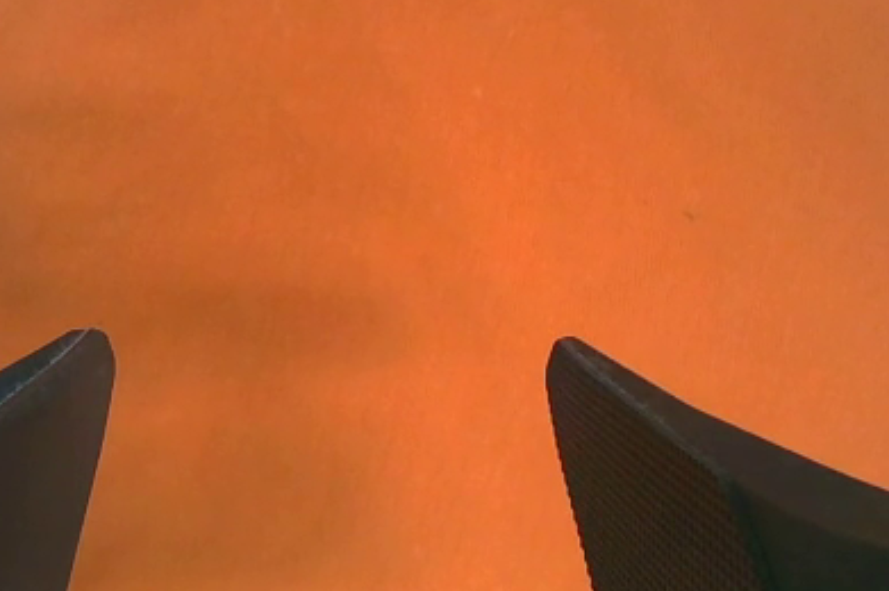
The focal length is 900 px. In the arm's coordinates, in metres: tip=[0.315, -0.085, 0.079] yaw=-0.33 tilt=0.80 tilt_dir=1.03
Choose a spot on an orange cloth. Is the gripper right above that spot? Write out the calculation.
Orange cloth: at (344, 48)
Going straight down, the gripper lands at: (272, 301)
Gap right in the image ≈ 0.016 m
Gap up in the image ≈ 0.058 m
Image right, in the arm's axes = (cos(yaw), sin(yaw)) = (cos(-0.33), sin(-0.33)) = (0.946, -0.324)
Image up, in the arm's axes = (-sin(yaw), cos(yaw)) = (0.324, 0.946)
Move = gap right * image right + gap up * image up = 0.016 * (0.946, -0.324) + 0.058 * (0.324, 0.946) = (0.034, 0.050) m
New position = tip + move = (0.315, -0.085) + (0.034, 0.050) = (0.349, -0.035) m
Distance to move = sqrt(0.034^2 + 0.050^2) = 0.060 m
Lined up (within 0.02 m)? 0.060 >= 0.02, so no
